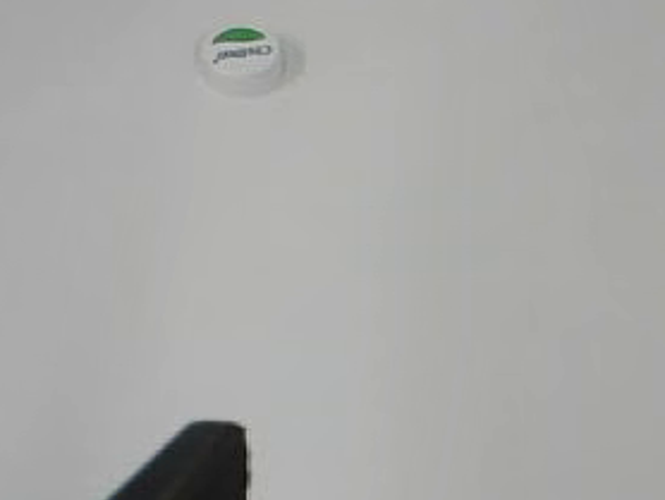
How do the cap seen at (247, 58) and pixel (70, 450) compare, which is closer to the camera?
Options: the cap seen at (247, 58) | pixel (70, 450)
pixel (70, 450)
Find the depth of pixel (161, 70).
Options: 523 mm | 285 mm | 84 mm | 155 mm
523 mm
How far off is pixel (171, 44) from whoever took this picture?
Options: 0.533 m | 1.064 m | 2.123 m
0.533 m
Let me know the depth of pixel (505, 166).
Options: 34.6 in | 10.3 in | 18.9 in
18.9 in
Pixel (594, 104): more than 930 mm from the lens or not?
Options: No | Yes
No
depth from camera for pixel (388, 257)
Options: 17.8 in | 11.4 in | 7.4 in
17.8 in
